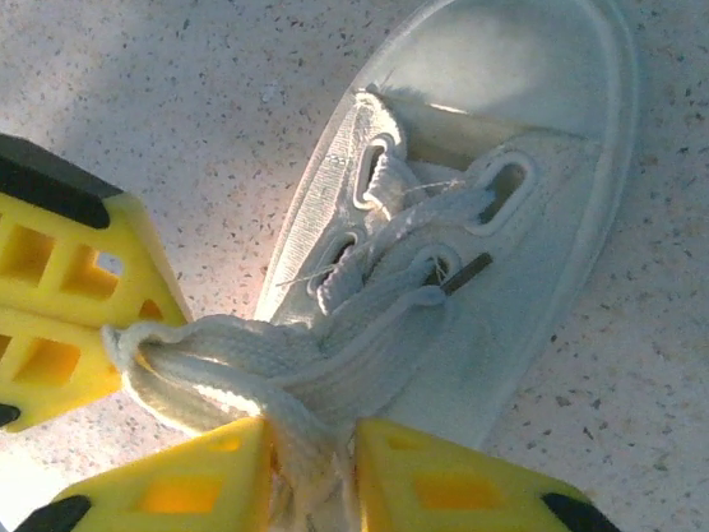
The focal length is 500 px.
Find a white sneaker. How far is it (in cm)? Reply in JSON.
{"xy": [449, 220], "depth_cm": 12.4}
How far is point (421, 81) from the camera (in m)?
0.143
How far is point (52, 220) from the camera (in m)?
0.091
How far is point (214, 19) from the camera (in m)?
0.240
